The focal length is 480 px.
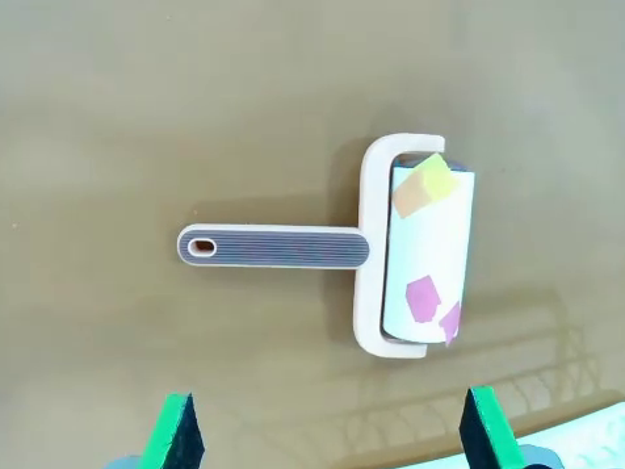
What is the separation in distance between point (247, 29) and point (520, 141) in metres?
0.192

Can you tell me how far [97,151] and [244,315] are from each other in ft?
0.451

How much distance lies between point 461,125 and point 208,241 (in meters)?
0.175

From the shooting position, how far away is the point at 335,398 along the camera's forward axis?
313mm

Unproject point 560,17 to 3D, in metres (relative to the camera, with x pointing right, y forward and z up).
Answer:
(0.178, 0.290, 0.161)

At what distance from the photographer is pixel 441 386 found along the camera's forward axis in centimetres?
32.2

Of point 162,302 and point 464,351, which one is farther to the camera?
point 464,351

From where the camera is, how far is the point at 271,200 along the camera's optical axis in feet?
0.941

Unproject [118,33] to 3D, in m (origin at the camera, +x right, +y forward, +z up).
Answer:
(-0.118, 0.258, 0.124)

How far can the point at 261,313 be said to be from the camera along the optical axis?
0.974 feet

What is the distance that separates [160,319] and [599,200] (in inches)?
12.79

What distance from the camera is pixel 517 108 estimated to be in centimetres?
29.7

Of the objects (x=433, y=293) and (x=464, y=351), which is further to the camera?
(x=464, y=351)

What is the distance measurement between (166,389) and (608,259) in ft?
1.128

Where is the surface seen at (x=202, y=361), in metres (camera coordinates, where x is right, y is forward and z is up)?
(-0.072, 0.297, -0.082)

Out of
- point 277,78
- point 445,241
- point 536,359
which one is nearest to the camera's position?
point 445,241

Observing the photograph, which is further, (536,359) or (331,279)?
(536,359)

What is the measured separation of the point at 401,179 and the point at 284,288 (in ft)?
0.330

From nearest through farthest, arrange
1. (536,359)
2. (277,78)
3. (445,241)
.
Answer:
1. (445,241)
2. (277,78)
3. (536,359)

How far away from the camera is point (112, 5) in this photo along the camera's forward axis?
0.834ft

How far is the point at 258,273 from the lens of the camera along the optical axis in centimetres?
29.2

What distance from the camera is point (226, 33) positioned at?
267mm

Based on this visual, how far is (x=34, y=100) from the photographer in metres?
0.256
